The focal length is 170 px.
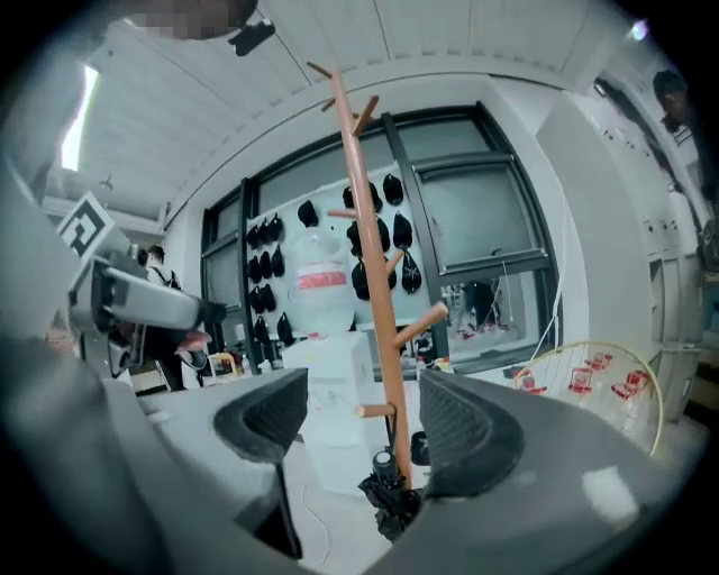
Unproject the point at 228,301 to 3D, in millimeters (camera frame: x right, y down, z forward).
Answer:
(-1447, 172, 1594)

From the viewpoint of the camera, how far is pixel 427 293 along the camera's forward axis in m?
1.100

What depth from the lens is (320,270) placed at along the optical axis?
63.4cm

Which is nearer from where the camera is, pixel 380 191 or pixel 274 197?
pixel 380 191

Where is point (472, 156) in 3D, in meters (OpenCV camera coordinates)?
(0.824, -0.948, 0.922)

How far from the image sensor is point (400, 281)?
3.780 ft

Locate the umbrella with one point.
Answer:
(393, 500)

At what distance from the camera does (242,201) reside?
1.536m

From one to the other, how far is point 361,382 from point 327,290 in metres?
0.371

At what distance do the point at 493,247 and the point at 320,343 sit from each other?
1197 millimetres

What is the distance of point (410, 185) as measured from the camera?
105.4 centimetres

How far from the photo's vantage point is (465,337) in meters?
1.037

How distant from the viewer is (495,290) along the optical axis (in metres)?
0.972

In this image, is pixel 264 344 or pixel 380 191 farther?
pixel 264 344

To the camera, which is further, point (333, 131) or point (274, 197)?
point (274, 197)

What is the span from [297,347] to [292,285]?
254 millimetres

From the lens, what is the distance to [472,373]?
93.9 cm

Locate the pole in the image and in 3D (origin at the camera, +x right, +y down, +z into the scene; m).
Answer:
(371, 248), at (0.017, -0.056, 0.249)

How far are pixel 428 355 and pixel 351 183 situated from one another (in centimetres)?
102.9
